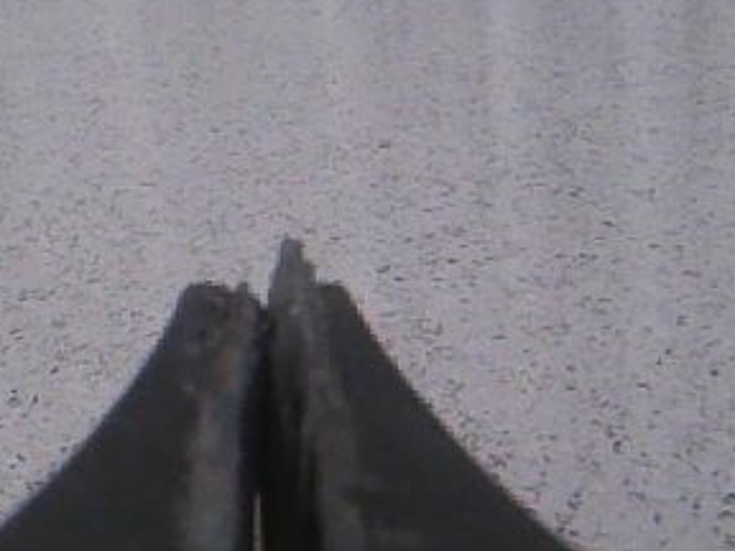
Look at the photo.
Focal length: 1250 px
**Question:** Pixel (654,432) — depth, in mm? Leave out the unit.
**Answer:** 284

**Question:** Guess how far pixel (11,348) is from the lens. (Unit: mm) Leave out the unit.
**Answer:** 334

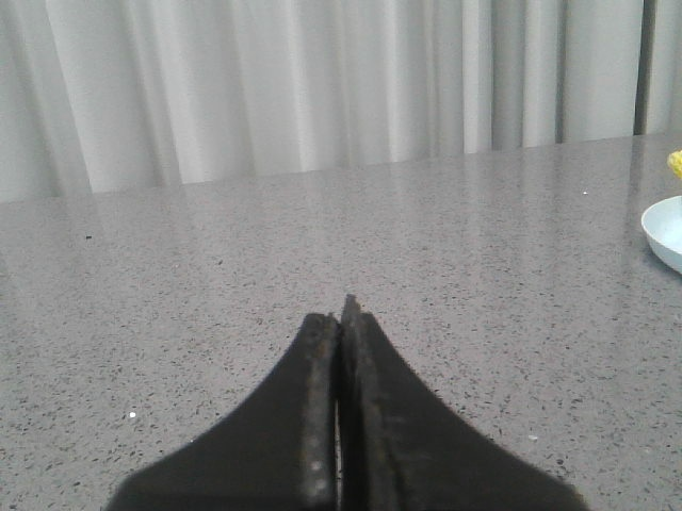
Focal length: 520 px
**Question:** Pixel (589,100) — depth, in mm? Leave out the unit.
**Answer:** 758

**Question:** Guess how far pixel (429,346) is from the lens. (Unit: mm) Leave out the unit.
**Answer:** 299

